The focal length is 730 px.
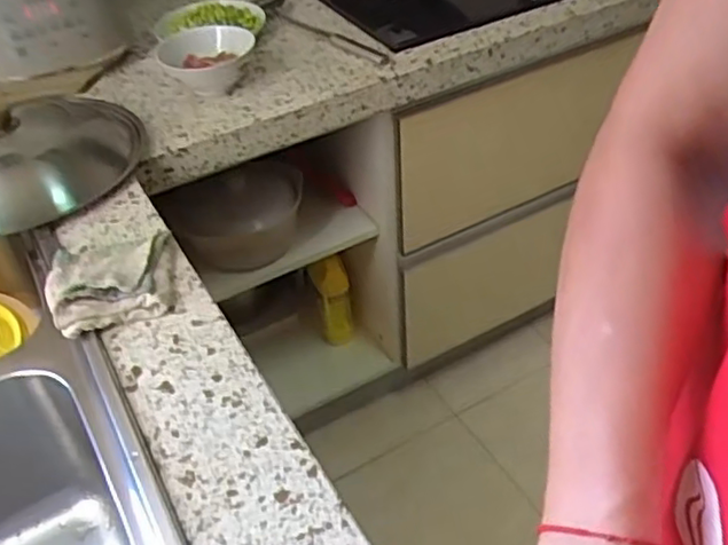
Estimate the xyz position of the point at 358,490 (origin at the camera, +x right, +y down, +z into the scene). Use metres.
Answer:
(-0.011, 0.413, 1.383)

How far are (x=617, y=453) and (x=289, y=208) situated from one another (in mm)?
911

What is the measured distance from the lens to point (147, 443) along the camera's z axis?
0.58 meters

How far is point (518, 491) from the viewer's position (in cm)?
139.9

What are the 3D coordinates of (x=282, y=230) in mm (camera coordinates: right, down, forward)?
(-130, -67, 1169)

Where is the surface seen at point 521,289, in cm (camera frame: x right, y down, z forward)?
(32.9, 3.5, 153.0)

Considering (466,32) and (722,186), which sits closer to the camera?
(722,186)

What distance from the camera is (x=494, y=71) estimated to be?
1090mm

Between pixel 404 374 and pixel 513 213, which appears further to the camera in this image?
pixel 404 374

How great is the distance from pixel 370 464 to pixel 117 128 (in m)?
0.82

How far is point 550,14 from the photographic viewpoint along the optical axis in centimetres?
111.3

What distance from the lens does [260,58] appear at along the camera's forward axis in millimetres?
1040

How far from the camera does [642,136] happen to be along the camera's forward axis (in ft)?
1.08

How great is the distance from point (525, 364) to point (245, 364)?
3.398ft

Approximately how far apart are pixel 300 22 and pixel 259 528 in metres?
0.82

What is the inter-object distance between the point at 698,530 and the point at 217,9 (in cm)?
97.9

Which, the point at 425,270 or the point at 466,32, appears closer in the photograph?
the point at 466,32

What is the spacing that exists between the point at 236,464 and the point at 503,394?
3.432 feet

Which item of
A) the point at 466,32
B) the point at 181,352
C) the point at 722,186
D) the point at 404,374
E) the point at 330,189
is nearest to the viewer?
the point at 722,186

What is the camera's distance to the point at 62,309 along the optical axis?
2.189ft

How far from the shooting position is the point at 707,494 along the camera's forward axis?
315 mm

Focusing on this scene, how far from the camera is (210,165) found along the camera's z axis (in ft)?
3.03

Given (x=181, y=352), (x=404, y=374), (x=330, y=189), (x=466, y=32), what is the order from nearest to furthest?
(x=181, y=352)
(x=466, y=32)
(x=330, y=189)
(x=404, y=374)
